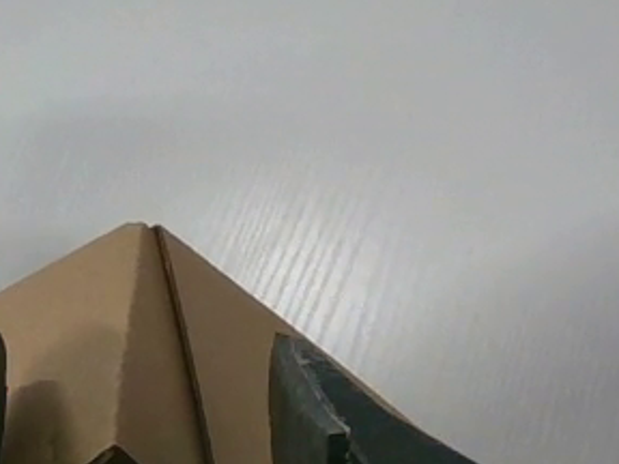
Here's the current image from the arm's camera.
The real-world distance between the point at <499, 261> and the point at <370, 121> is approximately 8.4 cm.
The real-world distance between the point at <495, 114> and the point at <577, 278> is approximately 7.4 cm.
The real-world distance between the point at <59, 110> and the point at <196, 402> is approximately 35.0 cm.
Measured from the camera, the point at <577, 278> is 32.5 cm away.
The z-distance from the camera to the point at <196, 402> is 14.9 cm.
The point at <499, 261> is at a depth of 33.9 cm.
The camera's distance to the point at <372, 261> comes out to 35.9 cm.
The range from the camera to the point at <495, 114> is 36.4 cm.
